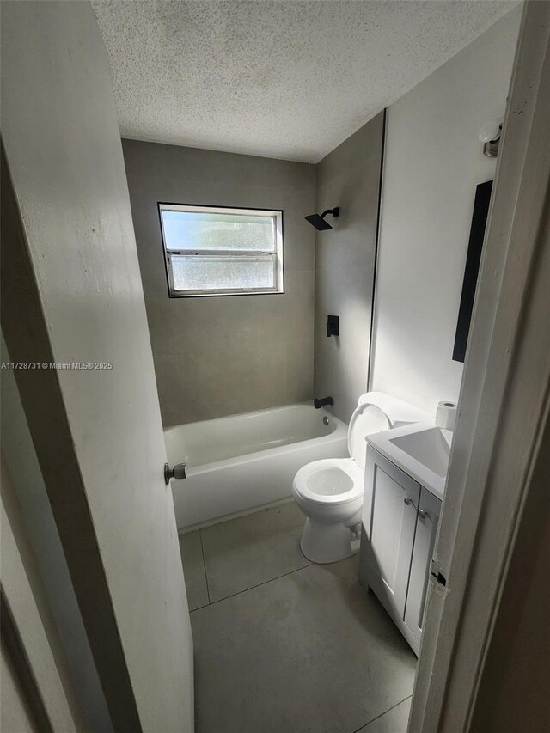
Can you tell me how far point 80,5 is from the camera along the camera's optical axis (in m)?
0.51

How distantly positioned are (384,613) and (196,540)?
43.8 inches

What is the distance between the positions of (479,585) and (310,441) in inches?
63.0

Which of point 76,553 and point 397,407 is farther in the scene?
point 397,407

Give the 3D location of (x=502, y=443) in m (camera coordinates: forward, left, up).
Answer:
(0.45, -0.35, -0.12)

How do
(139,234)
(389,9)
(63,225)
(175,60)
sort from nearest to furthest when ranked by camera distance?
(63,225), (389,9), (175,60), (139,234)

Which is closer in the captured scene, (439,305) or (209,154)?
(439,305)

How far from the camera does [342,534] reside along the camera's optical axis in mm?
1638

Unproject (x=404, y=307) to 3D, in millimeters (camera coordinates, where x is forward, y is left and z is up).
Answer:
(1651, -737, 338)

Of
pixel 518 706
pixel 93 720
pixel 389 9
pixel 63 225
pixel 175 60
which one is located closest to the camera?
pixel 63 225

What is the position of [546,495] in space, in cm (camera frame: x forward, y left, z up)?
(44, -41, -19)

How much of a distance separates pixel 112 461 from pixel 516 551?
0.67 meters

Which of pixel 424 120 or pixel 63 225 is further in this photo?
pixel 424 120

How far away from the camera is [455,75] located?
1.24 metres

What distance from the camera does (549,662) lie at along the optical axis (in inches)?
19.9

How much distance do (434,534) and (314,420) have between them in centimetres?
168

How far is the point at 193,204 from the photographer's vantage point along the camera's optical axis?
2.12 metres

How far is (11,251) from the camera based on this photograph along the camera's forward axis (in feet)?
0.87

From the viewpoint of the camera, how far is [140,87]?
1394 mm

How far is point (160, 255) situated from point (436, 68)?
1.85m

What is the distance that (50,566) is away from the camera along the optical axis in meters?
0.36

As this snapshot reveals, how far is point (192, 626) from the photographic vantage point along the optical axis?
136 cm

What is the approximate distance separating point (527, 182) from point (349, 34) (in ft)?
4.16
